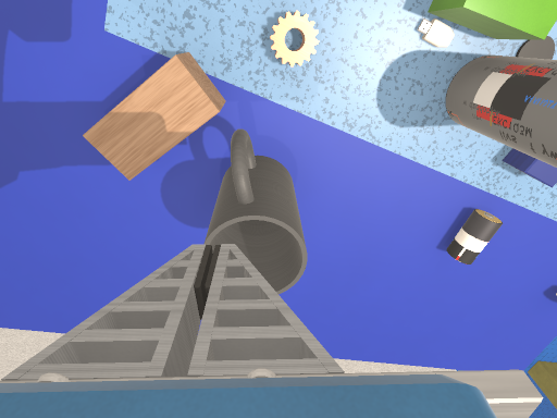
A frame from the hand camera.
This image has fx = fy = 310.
- Is the block at pixel (157, 115) out past 6 inches from the camera?
= yes
- Is the plug at pixel (436, 33) further away from the camera than the can at pixel (508, 102)?
= yes
- How far does the gear at pixel (307, 35) sit from the battery at pixel (473, 236) (inches)? Number only.
= 9.3
- Given the battery at pixel (473, 236) and the gear at pixel (307, 35), return the one farther from the camera.
= battery
- How far from point (458, 237) is the block at pixel (157, 115) (inches)? Number only.
= 11.5
- Which is closer to the camera if you compare point (512, 159) and the mug at pixel (264, 205)?
= mug at pixel (264, 205)
- Range to point (181, 124) (inches)? Number only.
= 8.3
- Is point (505, 131) nearer than 6 inches to the camera or not?
= no
